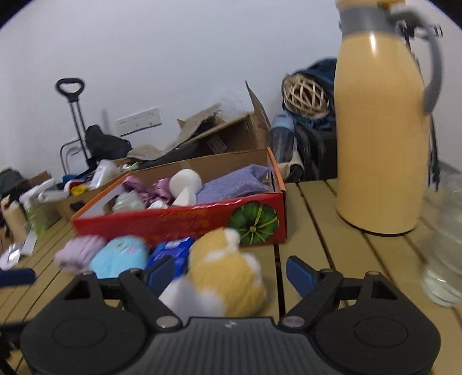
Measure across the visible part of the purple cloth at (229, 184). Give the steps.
Real span ~ 12.5 cm
Opposite edges: (200, 191), (265, 176)
Span in pixels = sqrt((265 - 200)**2 + (191 - 176)**2) = 67 px
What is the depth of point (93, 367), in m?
0.031
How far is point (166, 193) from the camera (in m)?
0.409
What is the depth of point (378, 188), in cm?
21.0
